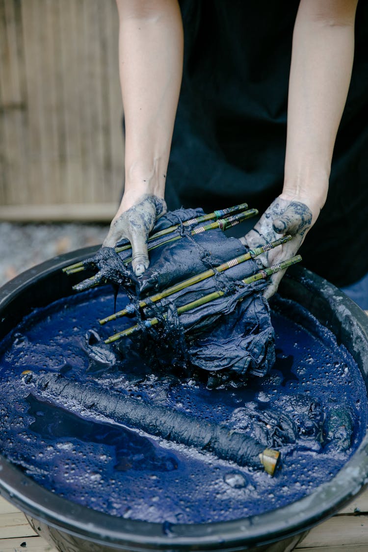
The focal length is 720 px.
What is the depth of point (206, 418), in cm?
92.1
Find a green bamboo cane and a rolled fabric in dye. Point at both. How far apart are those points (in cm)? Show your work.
Green bamboo cane: at (208, 298), depth ~ 94.6 cm
Rolled fabric in dye: at (150, 419), depth ~ 90.8 cm
Offset across the image ~ 16.9 cm
Depth offset = 94.6 - 90.8 = 3.8 cm
Straight-line distance = sqrt(offset across the image**2 + depth offset**2) = sqrt(16.9**2 + 3.8**2) = 17.3 cm
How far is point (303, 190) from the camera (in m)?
1.028
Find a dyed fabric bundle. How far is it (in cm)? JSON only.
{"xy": [212, 322], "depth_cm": 94.8}
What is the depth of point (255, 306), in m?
0.966
